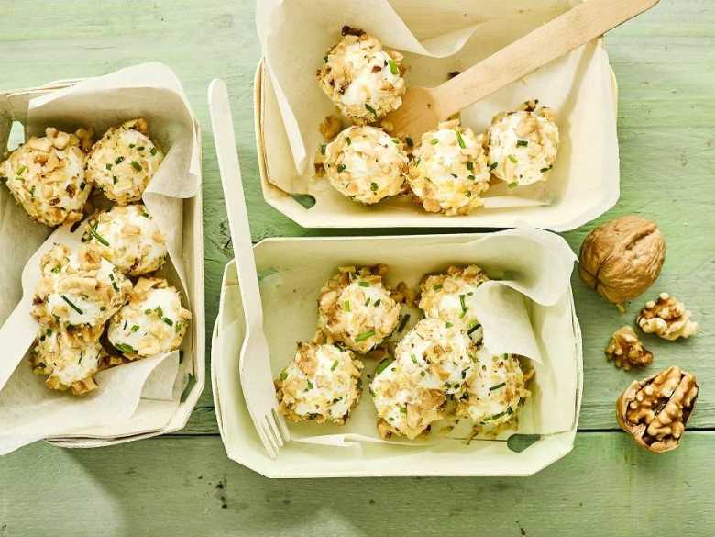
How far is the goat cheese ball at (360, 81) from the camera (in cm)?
36.0
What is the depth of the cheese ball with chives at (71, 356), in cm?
35.6
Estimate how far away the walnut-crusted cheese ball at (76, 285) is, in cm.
34.8
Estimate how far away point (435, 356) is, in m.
0.34
